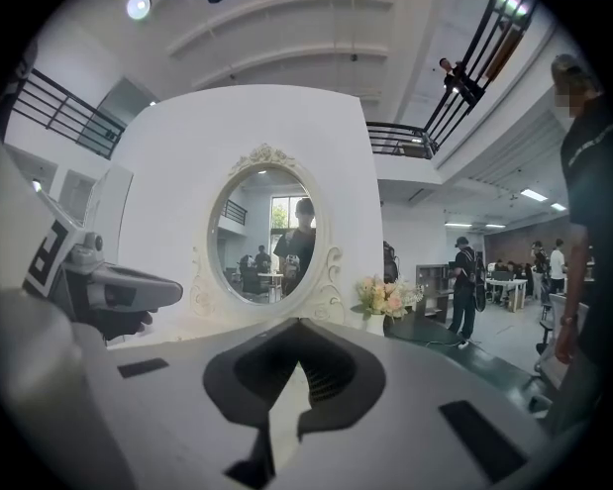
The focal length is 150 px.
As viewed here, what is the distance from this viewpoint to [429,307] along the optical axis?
2704 mm

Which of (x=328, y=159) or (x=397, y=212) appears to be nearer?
(x=328, y=159)

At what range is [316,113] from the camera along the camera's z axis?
593mm

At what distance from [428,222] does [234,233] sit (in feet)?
12.992

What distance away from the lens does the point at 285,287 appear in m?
0.536

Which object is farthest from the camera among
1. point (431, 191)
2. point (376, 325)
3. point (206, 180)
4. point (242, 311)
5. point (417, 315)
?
point (417, 315)

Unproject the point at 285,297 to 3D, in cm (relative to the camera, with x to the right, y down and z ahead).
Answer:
(-7.2, 18.4, 50.6)

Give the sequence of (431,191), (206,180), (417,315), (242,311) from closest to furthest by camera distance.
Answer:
1. (242,311)
2. (206,180)
3. (431,191)
4. (417,315)

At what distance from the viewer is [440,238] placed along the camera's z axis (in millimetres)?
2887

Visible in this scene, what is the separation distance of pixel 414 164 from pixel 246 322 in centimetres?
287.5

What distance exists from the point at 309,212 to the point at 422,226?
11.795 feet

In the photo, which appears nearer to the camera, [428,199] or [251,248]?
[251,248]

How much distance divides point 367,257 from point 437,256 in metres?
3.663

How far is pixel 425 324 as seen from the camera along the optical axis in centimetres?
225.8

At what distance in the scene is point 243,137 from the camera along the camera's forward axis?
0.595 metres

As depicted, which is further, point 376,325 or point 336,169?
point 336,169

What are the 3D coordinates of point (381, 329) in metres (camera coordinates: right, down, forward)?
(0.231, 0.257, 0.398)

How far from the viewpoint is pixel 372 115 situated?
312.9cm

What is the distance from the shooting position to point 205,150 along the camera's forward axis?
2.003ft

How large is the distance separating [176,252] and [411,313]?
4.013 m

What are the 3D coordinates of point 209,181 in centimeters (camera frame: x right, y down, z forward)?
(-44.9, -29.5, 59.1)

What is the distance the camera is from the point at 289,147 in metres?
0.568

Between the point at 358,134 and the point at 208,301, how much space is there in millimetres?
999
